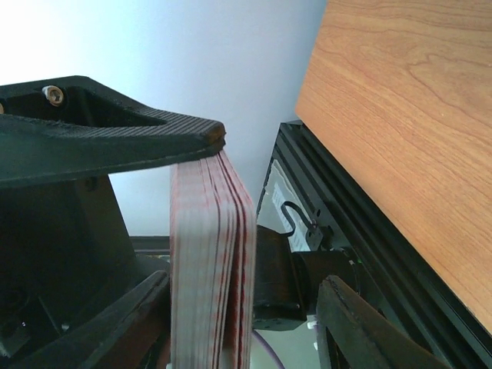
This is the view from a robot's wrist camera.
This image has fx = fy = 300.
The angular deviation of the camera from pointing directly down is 74°.
